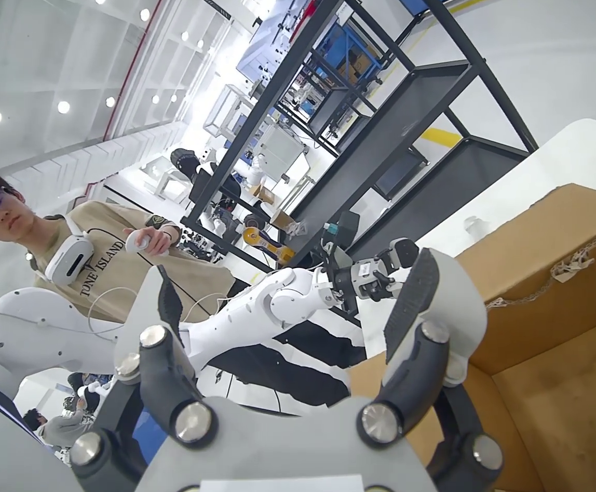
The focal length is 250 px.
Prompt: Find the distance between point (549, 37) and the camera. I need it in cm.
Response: 126.3 cm

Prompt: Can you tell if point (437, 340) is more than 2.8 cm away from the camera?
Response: yes

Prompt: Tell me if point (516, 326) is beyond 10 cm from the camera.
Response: yes

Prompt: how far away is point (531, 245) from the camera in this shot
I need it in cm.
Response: 24.0 cm

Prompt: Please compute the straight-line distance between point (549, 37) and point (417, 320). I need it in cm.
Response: 226.8 cm

